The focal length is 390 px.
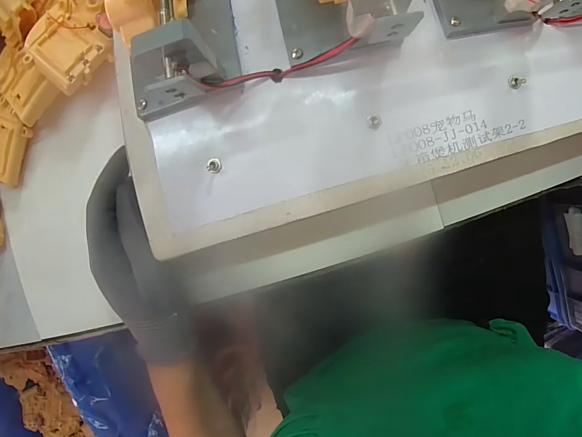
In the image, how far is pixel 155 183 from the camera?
232mm

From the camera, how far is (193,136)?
0.747ft

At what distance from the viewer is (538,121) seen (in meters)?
0.210

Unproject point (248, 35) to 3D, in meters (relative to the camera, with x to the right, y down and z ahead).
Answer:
(-0.031, -0.110, 0.222)

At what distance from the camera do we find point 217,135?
0.227m

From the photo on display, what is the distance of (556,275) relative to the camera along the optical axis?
1.878 ft

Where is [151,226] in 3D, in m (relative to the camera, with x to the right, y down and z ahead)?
(-0.088, 0.007, 0.233)

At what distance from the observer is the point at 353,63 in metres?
0.218

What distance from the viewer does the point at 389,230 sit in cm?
30.1

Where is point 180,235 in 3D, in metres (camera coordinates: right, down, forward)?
(-0.068, 0.011, 0.233)

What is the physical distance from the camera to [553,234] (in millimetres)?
557

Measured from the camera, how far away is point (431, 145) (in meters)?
0.218
